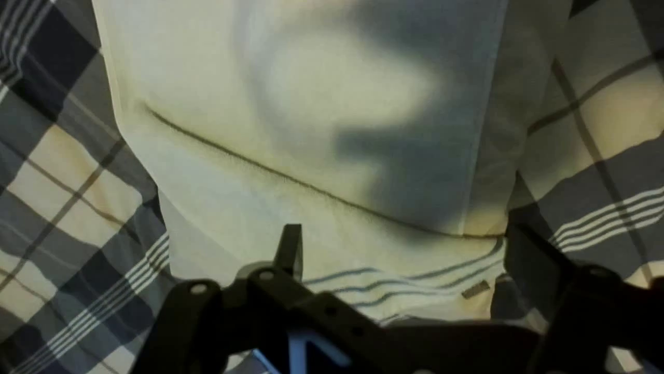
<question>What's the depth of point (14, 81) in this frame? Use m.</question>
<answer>The depth is 0.480 meters.</answer>
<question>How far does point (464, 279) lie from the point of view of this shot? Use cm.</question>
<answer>Looks like 39.6 centimeters.</answer>
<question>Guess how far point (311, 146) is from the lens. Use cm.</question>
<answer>Close to 37.3 centimeters.</answer>
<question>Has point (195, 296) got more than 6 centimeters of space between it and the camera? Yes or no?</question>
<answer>Yes</answer>
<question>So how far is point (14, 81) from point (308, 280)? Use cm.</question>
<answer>Around 44.7 centimeters.</answer>
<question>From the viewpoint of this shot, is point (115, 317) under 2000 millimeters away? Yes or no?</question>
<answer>Yes</answer>
